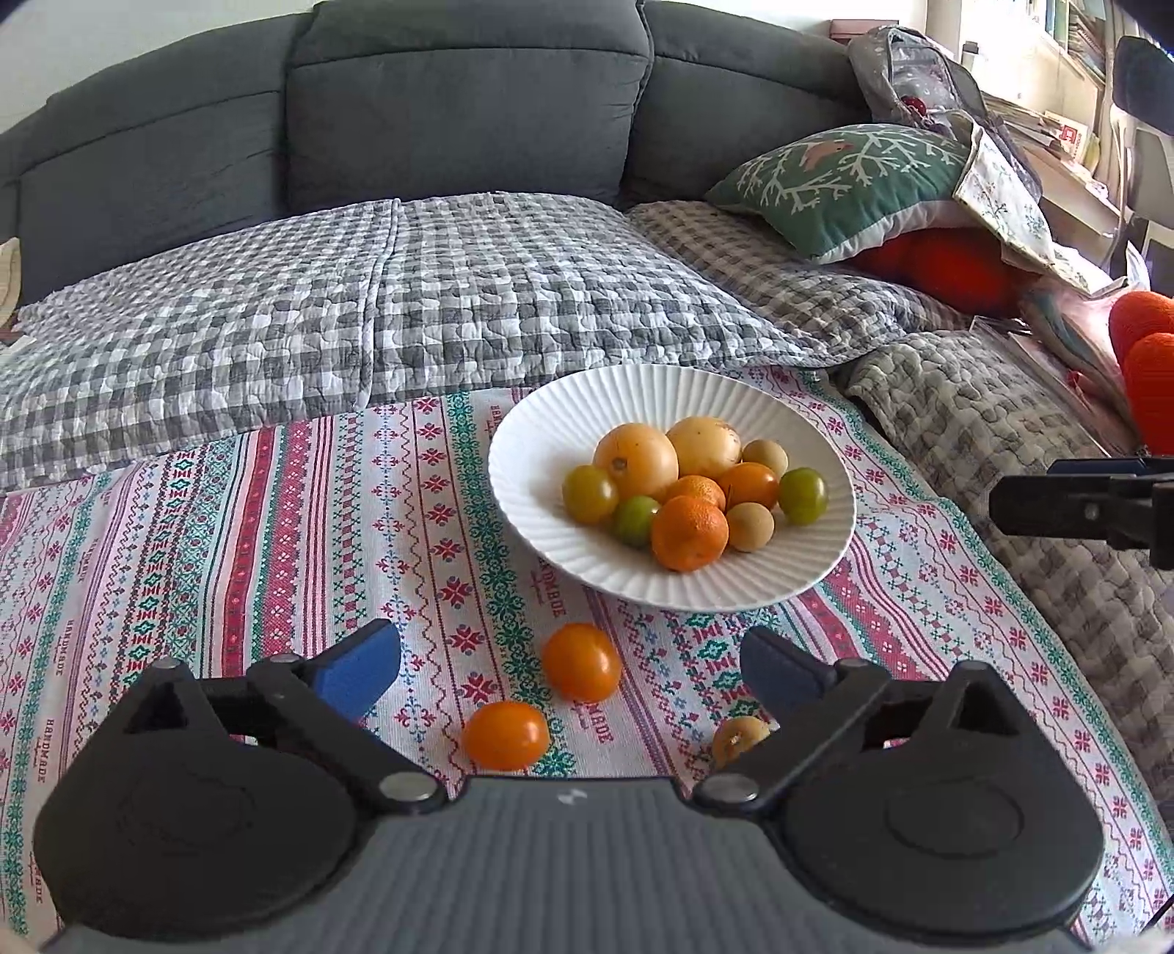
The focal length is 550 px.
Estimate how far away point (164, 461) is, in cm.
32.9
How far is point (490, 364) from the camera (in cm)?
40.2
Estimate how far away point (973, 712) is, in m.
0.07
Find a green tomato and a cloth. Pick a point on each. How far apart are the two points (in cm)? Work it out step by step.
Green tomato: pixel (800, 488), depth ~ 27.6 cm
Cloth: pixel (234, 551), depth ~ 28.6 cm
Gap across the image ~ 33.0 cm
Depth gap = 28.6 - 27.6 = 1.0 cm
Straight-line distance = sqrt(gap across the image**2 + depth gap**2) = sqrt(33.0**2 + 1.0**2) = 33.0 cm
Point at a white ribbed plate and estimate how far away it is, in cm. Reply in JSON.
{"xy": [552, 432], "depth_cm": 34.0}
